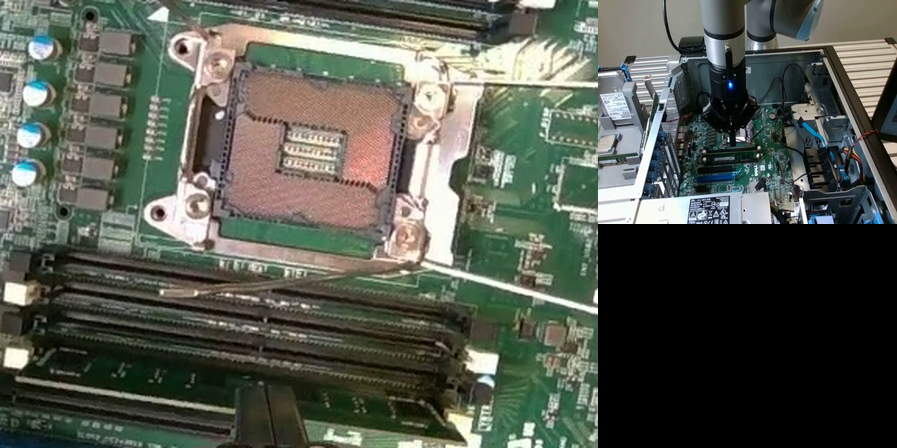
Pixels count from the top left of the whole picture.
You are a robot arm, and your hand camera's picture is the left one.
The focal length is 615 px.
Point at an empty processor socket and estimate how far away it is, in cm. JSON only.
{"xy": [312, 154], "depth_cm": 20.5}
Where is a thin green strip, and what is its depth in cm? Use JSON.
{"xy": [377, 409], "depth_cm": 19.2}
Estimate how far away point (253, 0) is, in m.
0.199
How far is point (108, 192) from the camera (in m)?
0.202
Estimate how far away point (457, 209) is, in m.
0.191
